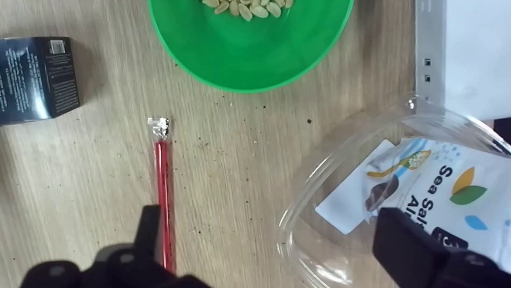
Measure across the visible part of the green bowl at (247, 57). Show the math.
Actual size ≈ 14.2 cm
Edges: (158, 34), (339, 34)
Apparent size = 339 − 158 = 181 px
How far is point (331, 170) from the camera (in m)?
0.408
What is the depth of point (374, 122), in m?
0.393
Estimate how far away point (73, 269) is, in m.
0.108
